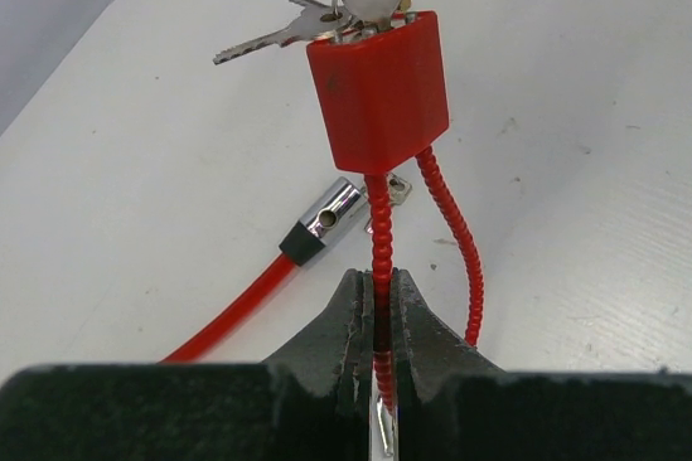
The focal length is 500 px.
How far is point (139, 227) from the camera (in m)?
0.38
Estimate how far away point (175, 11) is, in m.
0.48
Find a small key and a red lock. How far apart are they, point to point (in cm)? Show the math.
Small key: at (317, 22), depth ≈ 12.0 cm
Red lock: at (378, 83), depth ≈ 10.8 cm
Offset in the image plane ≈ 2.4 cm
Depth offset = 12.0 − 10.8 = 1.2 cm
Distance = √(offset in the image plane² + depth offset²) = √(2.4² + 1.2²) = 2.7 cm
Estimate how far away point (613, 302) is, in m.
0.25
